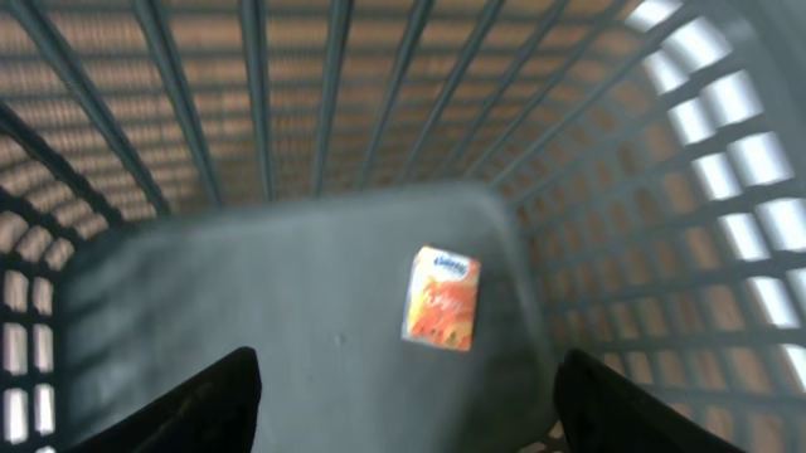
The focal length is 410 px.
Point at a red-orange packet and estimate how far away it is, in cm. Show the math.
Location: (443, 285)
Edge pixels: (435, 345), (449, 252)
Apparent size = √((449 − 435)² + (345 − 252)²) = 94 px
Physical size ≈ 7.7 cm
Distance = focal length × physical size / apparent size = 410 × 7.7 / 94 = 33.6 cm
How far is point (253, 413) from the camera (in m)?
0.095
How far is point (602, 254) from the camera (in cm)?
32.0
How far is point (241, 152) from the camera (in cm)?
24.9
